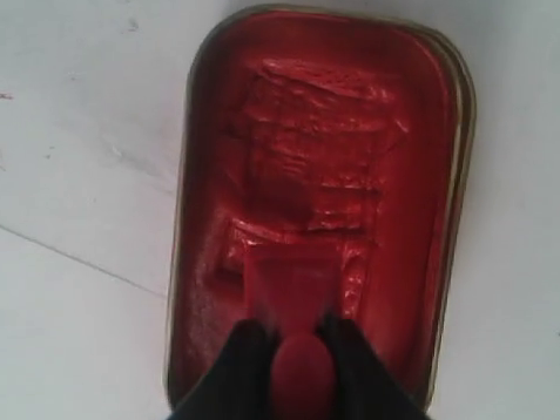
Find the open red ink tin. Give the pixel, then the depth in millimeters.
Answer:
(395, 94), 172 millimeters

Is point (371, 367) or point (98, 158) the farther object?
point (98, 158)

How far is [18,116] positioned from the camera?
173 mm

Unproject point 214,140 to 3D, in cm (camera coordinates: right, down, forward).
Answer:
(-1.9, -2.1, 17.0)

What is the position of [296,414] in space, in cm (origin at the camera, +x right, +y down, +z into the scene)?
(0.3, 3.5, 9.9)

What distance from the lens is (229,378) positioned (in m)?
0.09

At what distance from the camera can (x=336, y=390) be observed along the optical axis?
0.09 meters

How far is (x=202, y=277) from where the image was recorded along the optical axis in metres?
0.18

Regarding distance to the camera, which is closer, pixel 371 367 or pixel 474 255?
pixel 371 367

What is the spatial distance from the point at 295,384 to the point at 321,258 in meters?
0.03

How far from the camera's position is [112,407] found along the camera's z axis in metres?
0.19

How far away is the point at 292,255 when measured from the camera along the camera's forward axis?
12.3 centimetres

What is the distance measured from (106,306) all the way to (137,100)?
0.216 ft

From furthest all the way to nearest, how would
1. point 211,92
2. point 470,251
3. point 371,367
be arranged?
point 470,251
point 211,92
point 371,367

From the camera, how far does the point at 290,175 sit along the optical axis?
0.18 meters

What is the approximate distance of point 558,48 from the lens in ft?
0.61

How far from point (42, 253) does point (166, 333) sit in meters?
0.05

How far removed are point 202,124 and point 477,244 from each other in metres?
0.10

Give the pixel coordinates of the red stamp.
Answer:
(295, 293)
